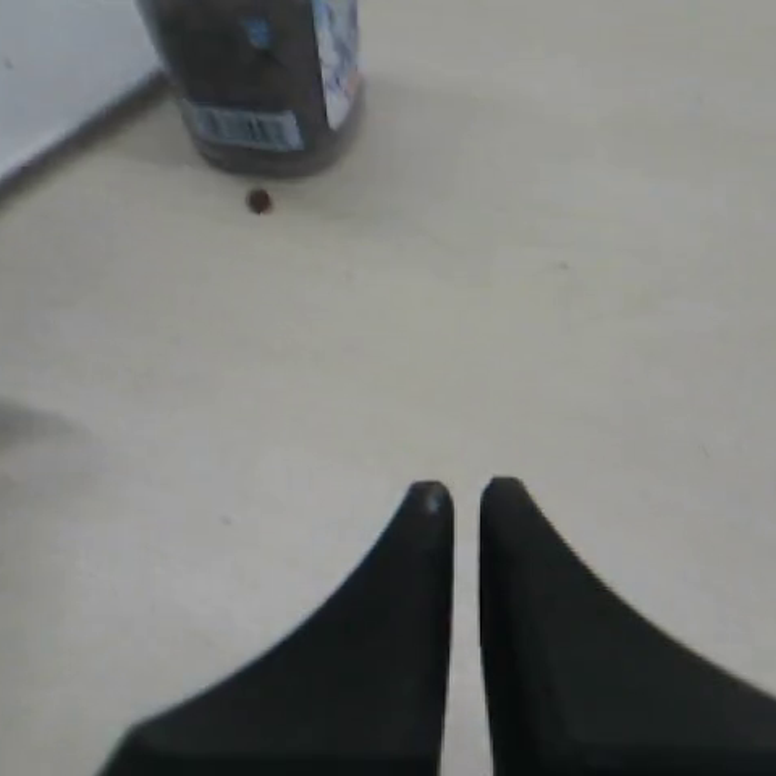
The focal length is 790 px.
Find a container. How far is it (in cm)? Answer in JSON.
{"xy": [264, 71], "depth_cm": 24.6}
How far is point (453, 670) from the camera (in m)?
0.206
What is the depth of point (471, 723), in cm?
19.9
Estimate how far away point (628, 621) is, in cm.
7.7
